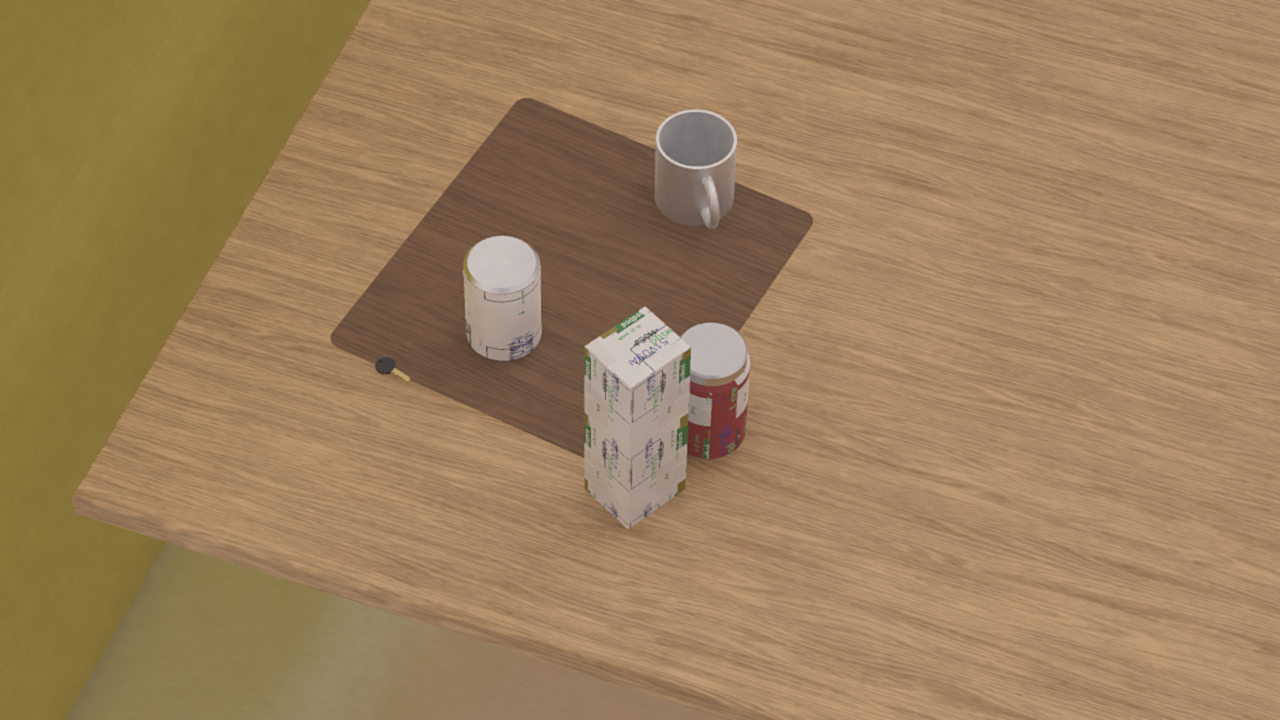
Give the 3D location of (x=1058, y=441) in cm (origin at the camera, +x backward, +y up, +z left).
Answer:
(-297.6, -7.9, -40.4)

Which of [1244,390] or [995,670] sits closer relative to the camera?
[995,670]

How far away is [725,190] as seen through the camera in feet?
10.24

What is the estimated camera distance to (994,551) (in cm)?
289.3

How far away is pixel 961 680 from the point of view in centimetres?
280.2

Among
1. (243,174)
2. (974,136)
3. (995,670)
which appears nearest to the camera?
(995,670)

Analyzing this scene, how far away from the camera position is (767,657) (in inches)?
110.82

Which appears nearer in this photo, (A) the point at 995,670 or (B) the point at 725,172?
(A) the point at 995,670

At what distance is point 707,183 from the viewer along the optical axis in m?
3.08

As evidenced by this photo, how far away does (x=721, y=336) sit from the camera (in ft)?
9.47

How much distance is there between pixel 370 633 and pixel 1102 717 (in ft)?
3.69

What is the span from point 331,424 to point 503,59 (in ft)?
1.70

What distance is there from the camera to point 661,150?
3.09 metres

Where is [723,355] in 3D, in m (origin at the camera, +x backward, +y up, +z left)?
(-2.871, 0.004, -0.078)

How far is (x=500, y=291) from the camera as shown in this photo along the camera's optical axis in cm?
294.2

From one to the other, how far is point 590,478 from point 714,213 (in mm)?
332

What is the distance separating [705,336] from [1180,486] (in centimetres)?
48.0
